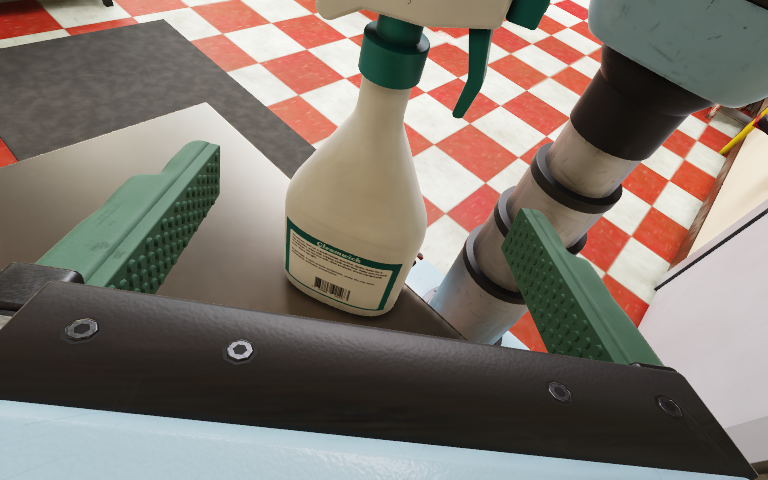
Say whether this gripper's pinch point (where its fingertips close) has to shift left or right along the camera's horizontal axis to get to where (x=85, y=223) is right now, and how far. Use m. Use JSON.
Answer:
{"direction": "left", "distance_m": 0.062}

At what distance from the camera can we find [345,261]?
292mm

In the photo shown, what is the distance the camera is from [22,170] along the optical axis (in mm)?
371

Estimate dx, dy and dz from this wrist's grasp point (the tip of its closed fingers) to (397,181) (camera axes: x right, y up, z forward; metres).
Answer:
(0.012, 0.020, 0.090)

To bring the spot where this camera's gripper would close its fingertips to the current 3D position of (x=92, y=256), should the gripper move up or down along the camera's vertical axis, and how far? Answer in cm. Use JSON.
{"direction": "down", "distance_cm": 1.8}

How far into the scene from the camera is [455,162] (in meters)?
1.84

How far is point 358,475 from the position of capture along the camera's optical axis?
47 mm

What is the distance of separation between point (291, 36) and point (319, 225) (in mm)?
2287

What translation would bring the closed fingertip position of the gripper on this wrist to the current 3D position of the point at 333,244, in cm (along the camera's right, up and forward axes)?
(-3.1, -1.8, 13.0)

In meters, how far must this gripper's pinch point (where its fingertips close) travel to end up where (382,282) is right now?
0.16

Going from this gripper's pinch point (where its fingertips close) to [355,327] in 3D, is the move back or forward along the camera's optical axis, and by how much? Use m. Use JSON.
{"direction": "back", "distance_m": 0.085}

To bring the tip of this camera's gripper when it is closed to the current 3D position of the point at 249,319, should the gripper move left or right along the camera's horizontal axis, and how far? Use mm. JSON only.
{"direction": "left", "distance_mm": 17}

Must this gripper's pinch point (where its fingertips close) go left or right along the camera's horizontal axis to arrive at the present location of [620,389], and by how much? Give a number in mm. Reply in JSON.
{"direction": "right", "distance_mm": 45}

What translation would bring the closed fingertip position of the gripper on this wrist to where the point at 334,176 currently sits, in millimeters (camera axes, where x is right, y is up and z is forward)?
(-26, 24, 97)

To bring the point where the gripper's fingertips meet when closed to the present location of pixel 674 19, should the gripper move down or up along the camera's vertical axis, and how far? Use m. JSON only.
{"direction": "up", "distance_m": 0.166}

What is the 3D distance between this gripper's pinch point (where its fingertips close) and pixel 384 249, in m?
0.12

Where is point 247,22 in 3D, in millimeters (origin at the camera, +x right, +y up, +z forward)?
(-749, 1194, 2213)

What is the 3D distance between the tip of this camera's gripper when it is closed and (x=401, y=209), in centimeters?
10.5

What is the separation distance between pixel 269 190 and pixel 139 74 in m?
1.76

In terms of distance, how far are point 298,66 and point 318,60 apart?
0.13 metres
